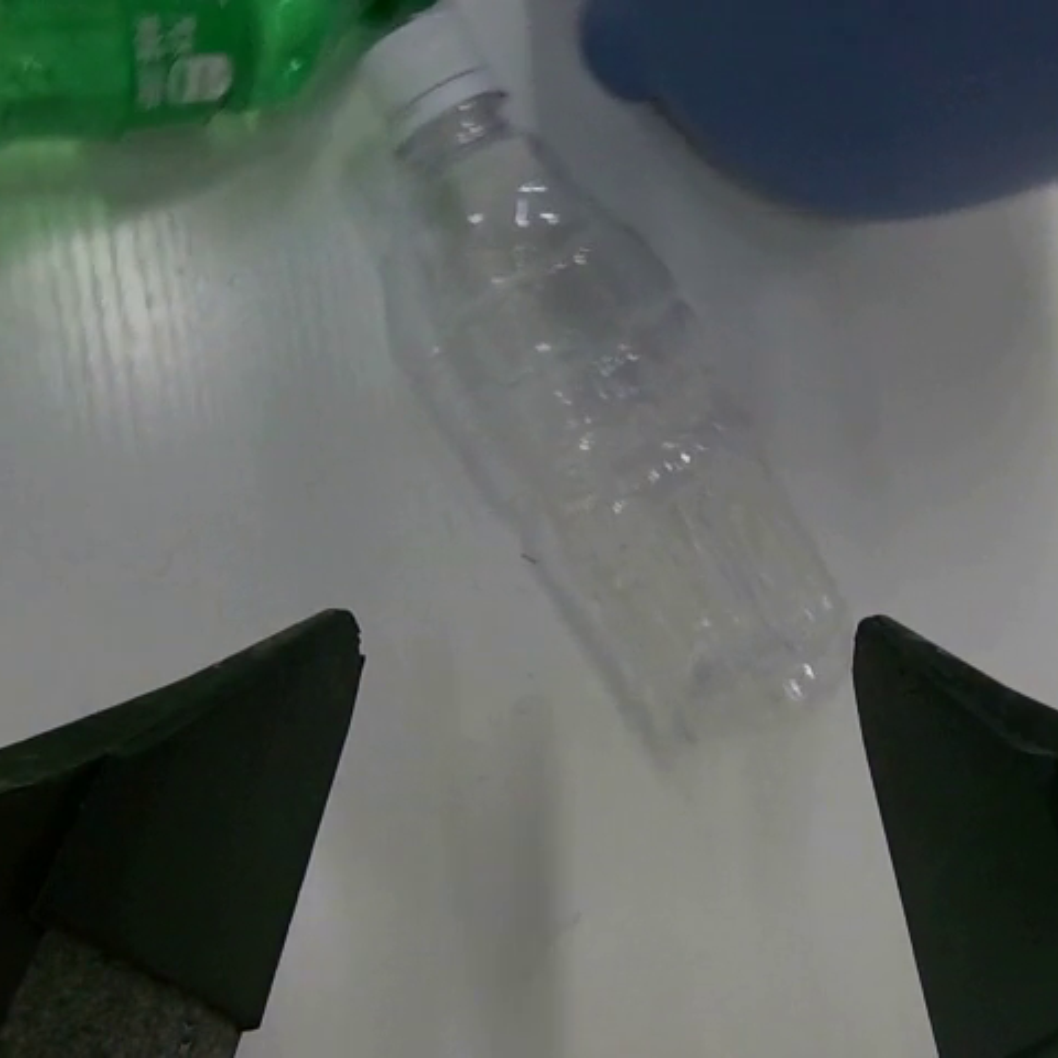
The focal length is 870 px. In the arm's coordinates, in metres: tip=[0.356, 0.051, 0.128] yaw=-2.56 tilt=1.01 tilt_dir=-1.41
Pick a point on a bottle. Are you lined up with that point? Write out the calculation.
Bottle: at (543, 331)
Spot straight below the gripper: (399, 595)
Offset right in the picture ~ 0.044 m
Offset up in the picture ~ 0.079 m
Picture right, in the arm's axes = (cos(yaw), sin(yaw)) = (cos(-2.56), sin(-2.56)) = (-0.836, -0.549)
Picture up, in the arm's axes = (-sin(yaw), cos(yaw)) = (0.549, -0.836)
Move = offset right * picture right + offset up * picture up = 0.044 * (-0.836, -0.549) + 0.079 * (0.549, -0.836) = (0.007, -0.090) m
Target = tip + move = (0.356, 0.051) + (0.007, -0.090) = (0.363, -0.039) m
Distance to move = sqrt(0.007**2 + (-0.090)**2) = 0.090 m
Lined up (within 0.02 m)? 0.090 >= 0.02, so no
